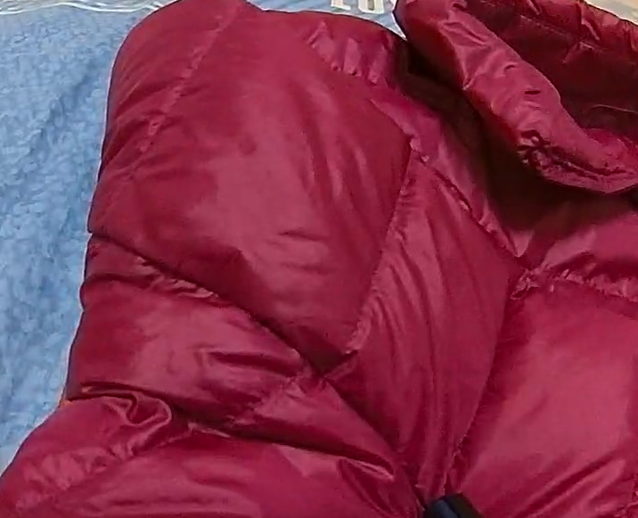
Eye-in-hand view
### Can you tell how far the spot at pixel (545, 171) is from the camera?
14.3cm

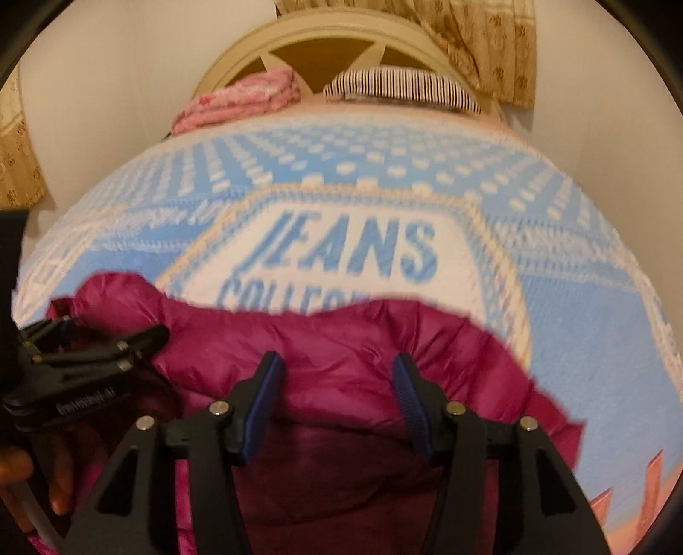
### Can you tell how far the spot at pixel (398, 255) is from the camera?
22.4cm

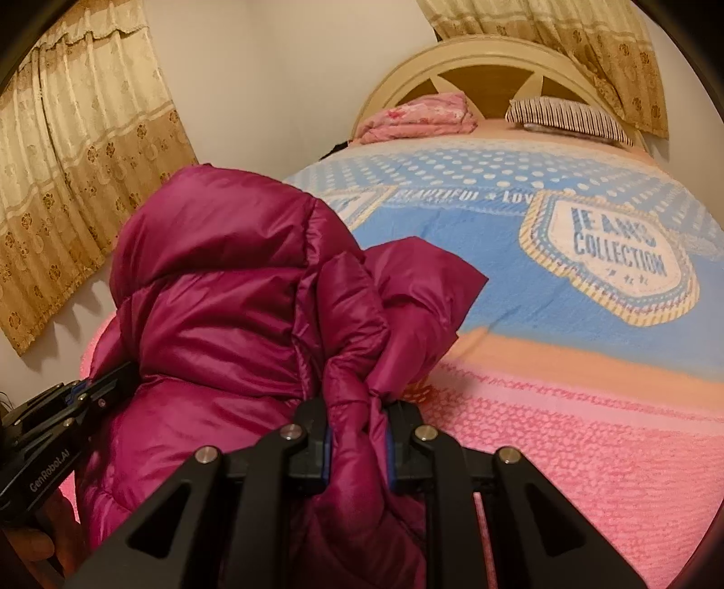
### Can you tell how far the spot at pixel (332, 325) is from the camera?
11.6cm

